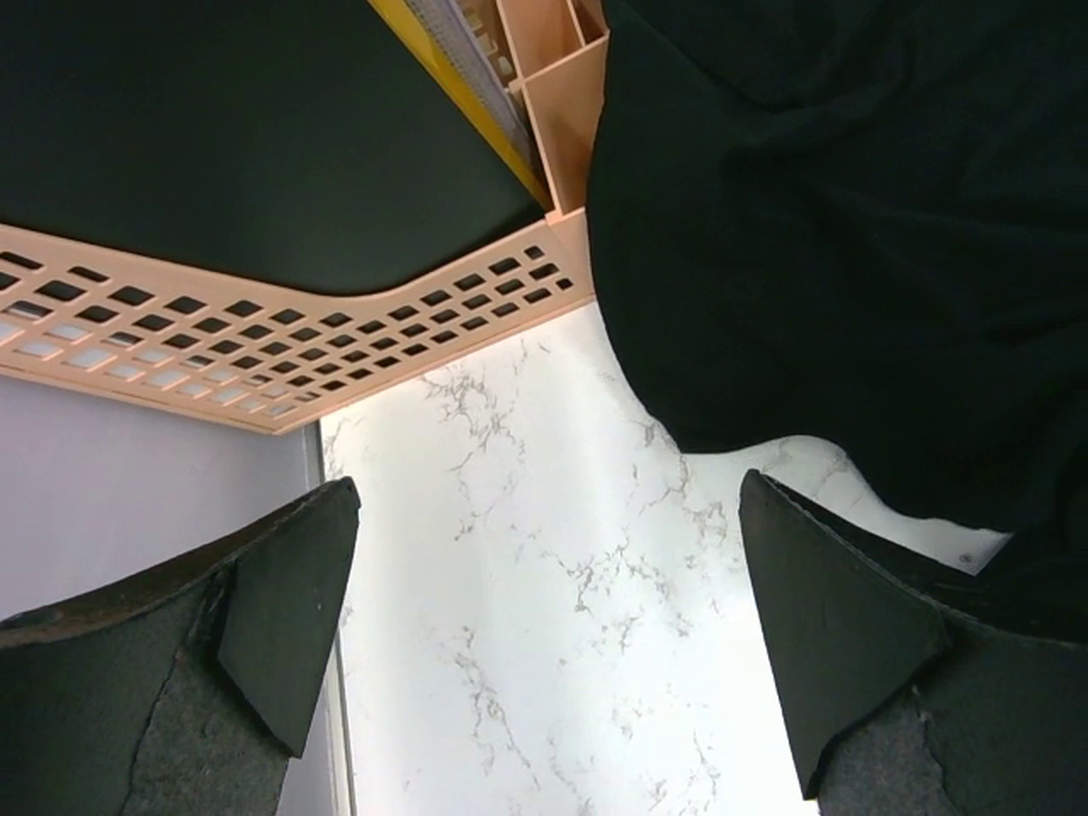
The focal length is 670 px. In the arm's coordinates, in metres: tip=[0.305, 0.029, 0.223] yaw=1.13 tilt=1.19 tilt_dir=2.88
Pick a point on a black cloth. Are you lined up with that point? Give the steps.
Black cloth: at (837, 208)
Going straight down, the gripper lands at: (718, 550)
Error right in the image: about 0.074 m
Error up in the image: about 0.164 m
Image right, in the arm's axes = (cos(yaw), sin(yaw)) = (cos(1.13), sin(1.13)) = (0.427, 0.904)
Image up, in the arm's axes = (-sin(yaw), cos(yaw)) = (-0.904, 0.427)
Move = error right * image right + error up * image up = 0.074 * (0.427, 0.904) + 0.164 * (-0.904, 0.427) = (-0.117, 0.137) m
Target = tip + move = (0.305, 0.029) + (-0.117, 0.137) = (0.188, 0.166) m
Length of the move = sqrt((-0.117)^2 + 0.137^2) = 0.180 m
Lined up (within 0.02 m)? 0.180 >= 0.02, so no
